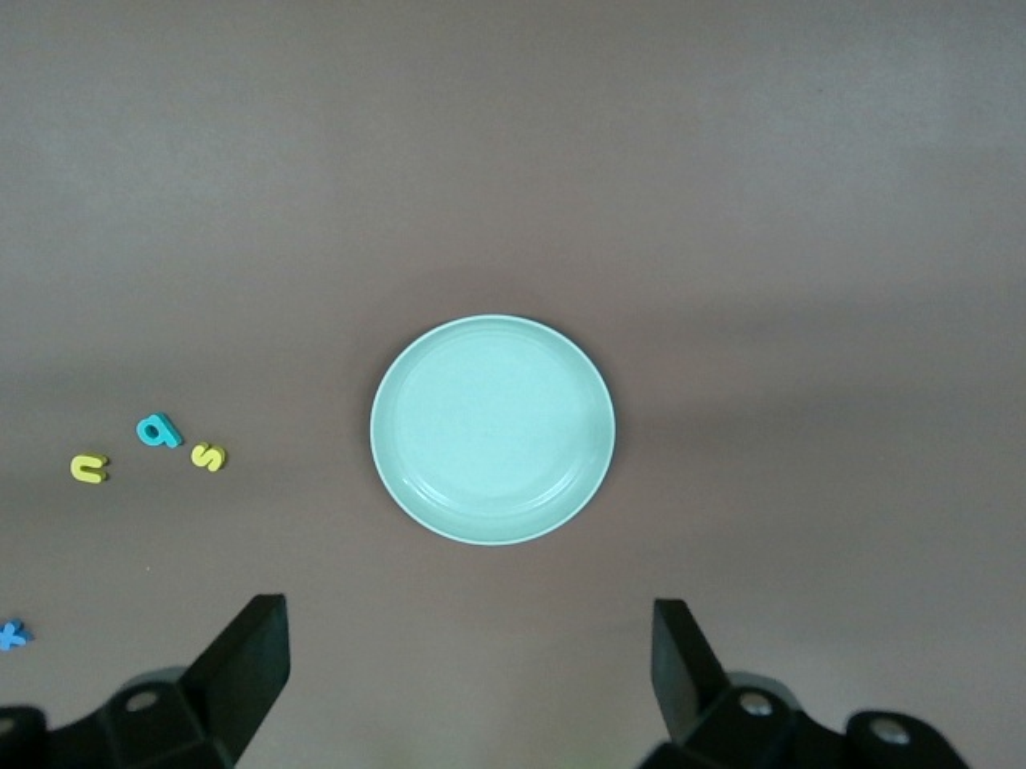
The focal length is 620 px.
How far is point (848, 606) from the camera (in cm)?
59.2
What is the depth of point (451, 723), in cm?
61.0
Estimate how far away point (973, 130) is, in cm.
47.9
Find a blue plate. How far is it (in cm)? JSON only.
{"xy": [492, 425], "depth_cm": 52.7}
